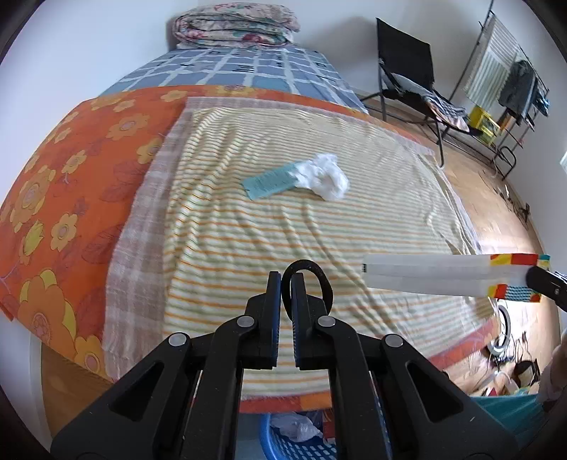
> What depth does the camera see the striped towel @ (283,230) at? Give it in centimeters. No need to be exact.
Somewhere near 25 cm.
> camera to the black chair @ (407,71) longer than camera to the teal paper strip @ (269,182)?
yes
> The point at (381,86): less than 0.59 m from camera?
no
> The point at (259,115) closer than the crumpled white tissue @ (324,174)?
no
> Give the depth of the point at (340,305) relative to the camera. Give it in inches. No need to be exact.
I'd estimate 9 in.
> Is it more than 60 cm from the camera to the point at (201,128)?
no
